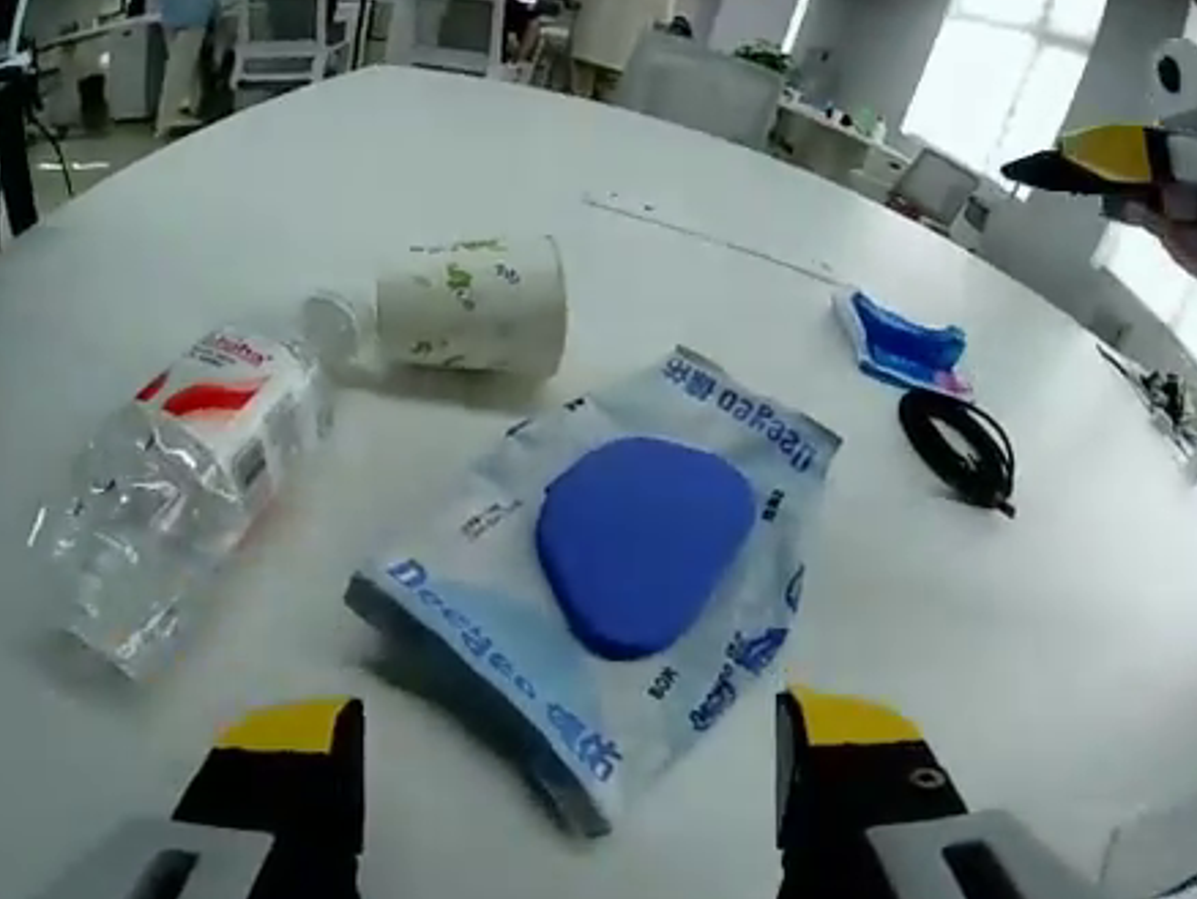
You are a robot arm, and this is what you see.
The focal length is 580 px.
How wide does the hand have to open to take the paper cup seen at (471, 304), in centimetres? About 8.0cm
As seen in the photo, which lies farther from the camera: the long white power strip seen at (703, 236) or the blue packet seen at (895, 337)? The long white power strip
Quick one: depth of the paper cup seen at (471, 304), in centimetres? About 23.4cm
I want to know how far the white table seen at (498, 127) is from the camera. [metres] About 0.633m
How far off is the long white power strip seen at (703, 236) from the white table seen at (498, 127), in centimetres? About 32.3cm
